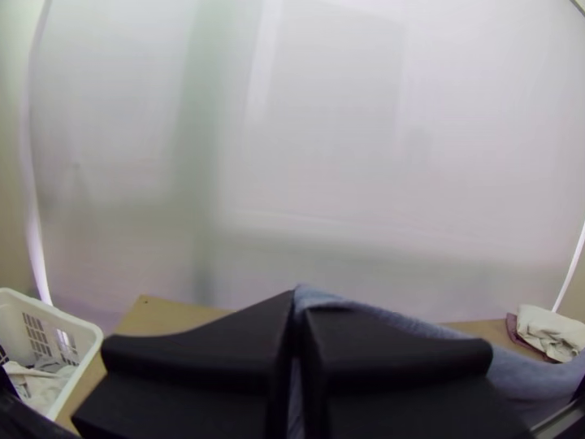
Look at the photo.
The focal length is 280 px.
In this photo, of the surface at 400,115 and the surface at 466,257, the more distant one is the surface at 466,257.
In terms of distance to the camera, between the surface at 322,225 and the surface at 210,76 the larger belongs to the surface at 322,225.
The surface at 162,167 has a depth from the camera of 54.1 cm.
